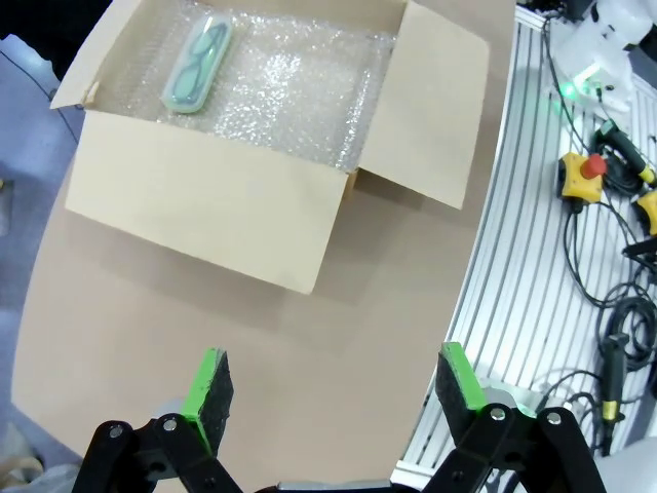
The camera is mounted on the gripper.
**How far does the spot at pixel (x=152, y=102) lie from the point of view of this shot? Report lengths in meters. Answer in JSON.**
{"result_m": 0.468}

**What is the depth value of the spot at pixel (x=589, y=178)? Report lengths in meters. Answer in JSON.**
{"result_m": 0.548}

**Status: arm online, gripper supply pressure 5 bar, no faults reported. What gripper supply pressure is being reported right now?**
The gripper supply pressure is reported as 5 bar.

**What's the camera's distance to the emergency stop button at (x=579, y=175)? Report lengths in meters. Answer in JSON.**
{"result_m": 0.561}

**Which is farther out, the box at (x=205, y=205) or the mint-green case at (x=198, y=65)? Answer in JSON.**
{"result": "mint-green case"}

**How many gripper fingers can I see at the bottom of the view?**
Two fingers

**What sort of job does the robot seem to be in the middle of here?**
Packing or unpacking a box

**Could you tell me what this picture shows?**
A robot gripper with green-tipped fingers is over a tan table with an open cardboard box holding bubble wrap and a mint-green case, beside a ribbed metal surface with cables and yellow control boxes.

